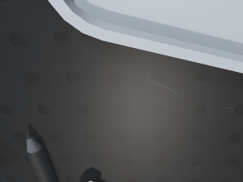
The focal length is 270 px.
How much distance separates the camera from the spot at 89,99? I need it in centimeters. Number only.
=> 22.1
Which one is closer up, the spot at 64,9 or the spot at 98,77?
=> spot at 64,9
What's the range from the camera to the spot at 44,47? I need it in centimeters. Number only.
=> 19.8
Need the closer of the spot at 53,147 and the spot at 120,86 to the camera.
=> spot at 120,86
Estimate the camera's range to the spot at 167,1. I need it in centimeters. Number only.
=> 16.0
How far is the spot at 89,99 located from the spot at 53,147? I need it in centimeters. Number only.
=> 7.5
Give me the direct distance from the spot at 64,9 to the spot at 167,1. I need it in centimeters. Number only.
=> 6.2
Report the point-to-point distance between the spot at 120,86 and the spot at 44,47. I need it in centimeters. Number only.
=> 6.1
